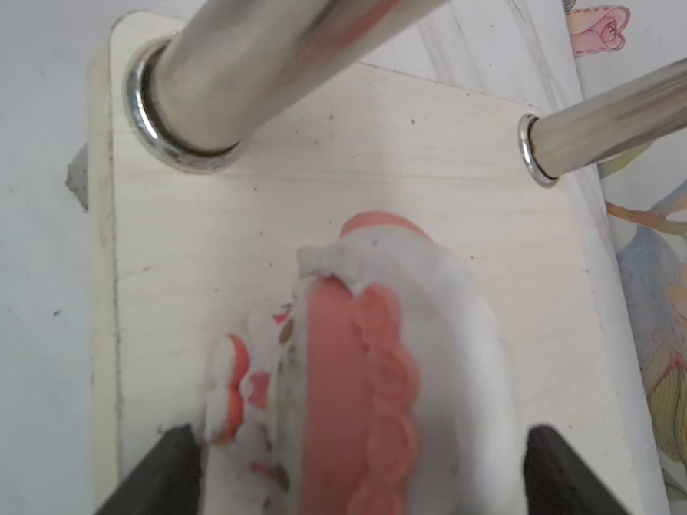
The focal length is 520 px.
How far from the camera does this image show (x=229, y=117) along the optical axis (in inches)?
3.99

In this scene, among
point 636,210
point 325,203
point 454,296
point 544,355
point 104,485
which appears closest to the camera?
point 454,296

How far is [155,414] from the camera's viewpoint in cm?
10.7

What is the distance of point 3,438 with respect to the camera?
0.481ft

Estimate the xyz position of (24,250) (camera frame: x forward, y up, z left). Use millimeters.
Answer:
(153, 3, 91)

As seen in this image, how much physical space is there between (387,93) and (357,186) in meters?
0.036

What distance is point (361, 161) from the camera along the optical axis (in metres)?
0.152

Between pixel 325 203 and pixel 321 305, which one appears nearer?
pixel 321 305

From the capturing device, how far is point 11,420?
14.8 centimetres

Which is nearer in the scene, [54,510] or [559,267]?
[54,510]

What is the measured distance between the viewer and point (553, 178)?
0.219 metres

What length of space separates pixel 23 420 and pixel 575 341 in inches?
7.44

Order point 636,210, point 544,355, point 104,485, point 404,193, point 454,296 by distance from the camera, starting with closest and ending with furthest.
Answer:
point 454,296, point 104,485, point 404,193, point 544,355, point 636,210

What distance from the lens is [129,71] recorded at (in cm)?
11.0

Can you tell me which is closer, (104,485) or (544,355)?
(104,485)

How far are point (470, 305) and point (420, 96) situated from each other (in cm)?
11.4

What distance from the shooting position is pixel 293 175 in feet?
0.441

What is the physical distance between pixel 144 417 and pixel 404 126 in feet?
0.355

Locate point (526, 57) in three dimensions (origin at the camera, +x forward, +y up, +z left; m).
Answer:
(0.366, 0.142, -0.138)

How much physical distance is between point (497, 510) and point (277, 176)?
3.36 inches

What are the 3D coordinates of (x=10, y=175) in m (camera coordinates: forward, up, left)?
(0.152, 0.024, 0.097)

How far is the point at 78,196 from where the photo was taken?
0.160m

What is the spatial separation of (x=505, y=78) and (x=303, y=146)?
25.5 cm
